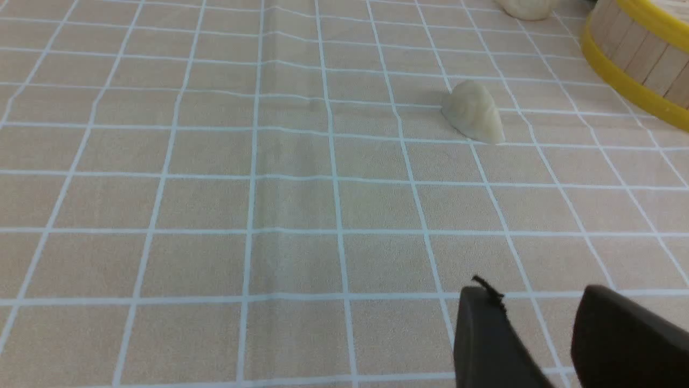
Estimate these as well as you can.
How much further away from here is the surface at x=223, y=138 than the surface at x=98, y=361?
[1] 2.1 inches
[2] 1.1 inches
[3] 4.2 inches
[4] 8.3 inches
3
Which has the larger distance to the camera, the surface at x=333, y=171 or the dumpling located at x=473, y=111?
[1] the dumpling located at x=473, y=111
[2] the surface at x=333, y=171
1
Find the depth of the surface at x=246, y=123.
[1] 12.6 inches
[2] 24.6 inches
1
depth of the surface at x=203, y=301
[1] 8.9 inches
[2] 5.3 inches
1
From where this photo was taken, how far away is the surface at x=131, y=284?
[1] 5.6 inches
[2] 22.4 inches
[3] 14.1 inches
[4] 8.9 inches
4
Please tell me the depth of the surface at x=160, y=226 as seen from the camera.
[1] 19.2 inches
[2] 9.9 inches
[3] 37.3 inches
2
How far is the surface at x=246, y=123 from the dumpling located at x=473, y=111?
[1] 3.1 inches
[2] 6.4 inches
2
What's the spatial distance between the surface at x=203, y=301 and the surface at x=98, y=361?
[1] 0.7 inches
[2] 1.9 inches
[3] 1.1 inches
[4] 3.0 inches
2
